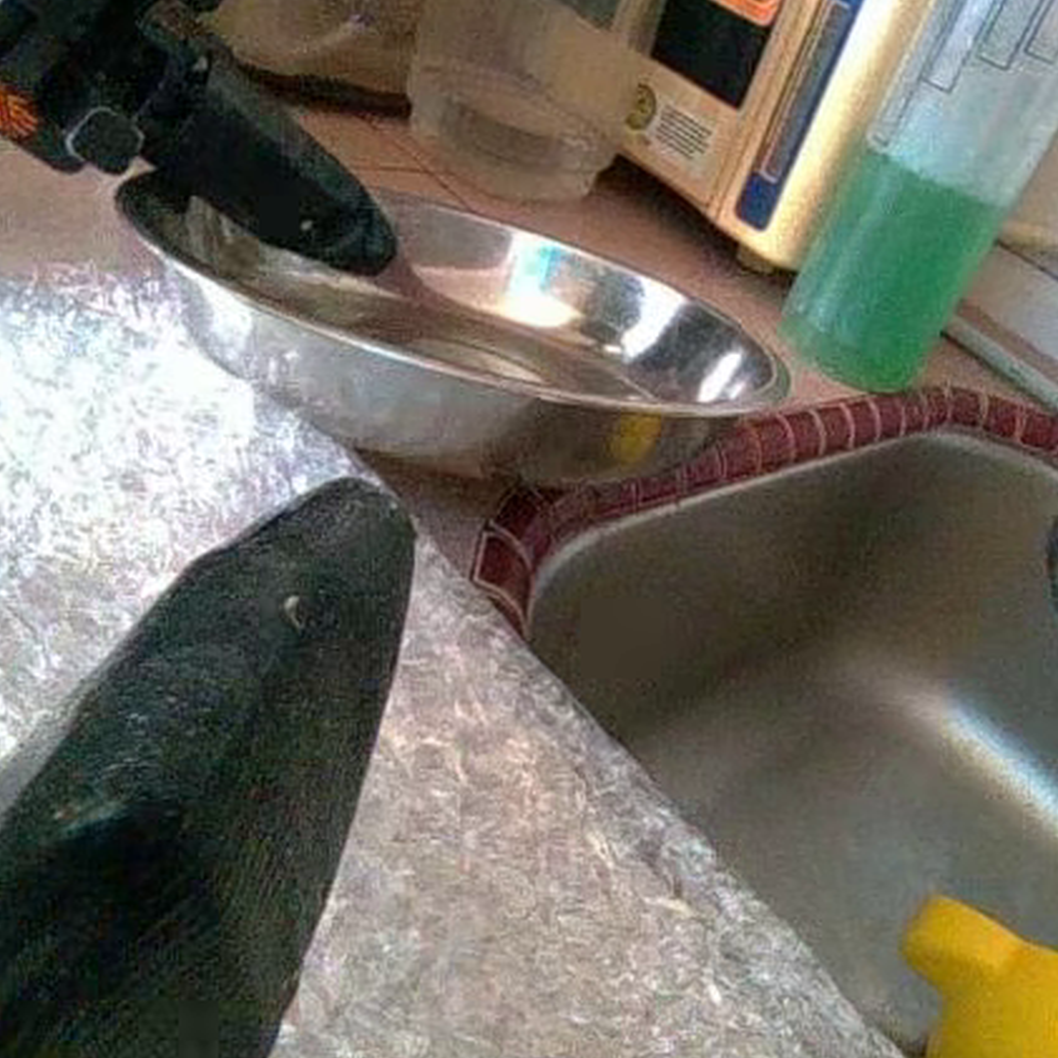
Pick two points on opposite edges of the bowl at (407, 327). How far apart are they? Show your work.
Real size ≈ 12.5 cm
Endpoints: (157, 254), (731, 423)
Size in the image = √((731 - 157)² + (423 - 254)²) = 598 px
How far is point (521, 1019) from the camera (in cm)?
12.3
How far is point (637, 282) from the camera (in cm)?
33.7
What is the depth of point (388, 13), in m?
0.40
